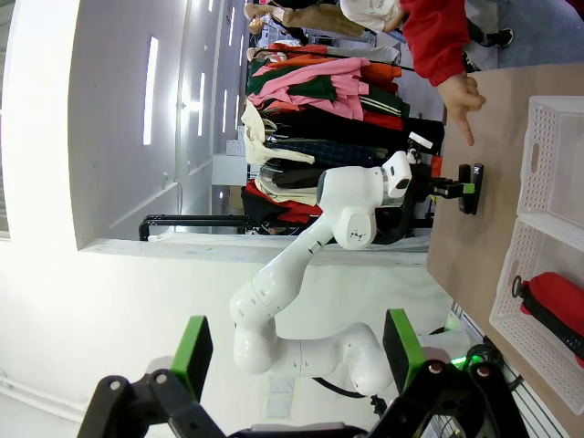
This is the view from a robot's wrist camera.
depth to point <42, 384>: 1.800m.
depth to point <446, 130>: 0.808m.
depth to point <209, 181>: 5.128m.
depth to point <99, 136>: 1.851m.
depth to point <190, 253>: 1.637m.
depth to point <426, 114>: 2.664m.
